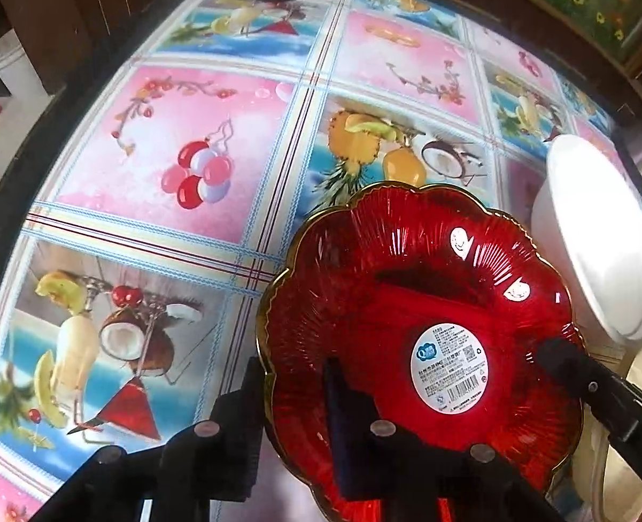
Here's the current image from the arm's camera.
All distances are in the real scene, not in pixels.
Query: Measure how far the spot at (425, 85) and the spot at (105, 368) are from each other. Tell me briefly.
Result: Approximately 29.0 cm.
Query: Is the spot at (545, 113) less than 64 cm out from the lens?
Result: yes
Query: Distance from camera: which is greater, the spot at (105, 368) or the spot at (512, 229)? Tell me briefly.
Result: the spot at (512, 229)
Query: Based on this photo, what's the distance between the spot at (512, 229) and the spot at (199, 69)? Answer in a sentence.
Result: I'd say 22.7 cm.
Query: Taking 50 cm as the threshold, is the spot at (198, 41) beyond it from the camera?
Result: no
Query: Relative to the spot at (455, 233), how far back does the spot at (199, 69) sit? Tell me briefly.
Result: 4.2 cm behind.
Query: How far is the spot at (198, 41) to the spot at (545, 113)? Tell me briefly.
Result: Straight line: 34.2 cm.
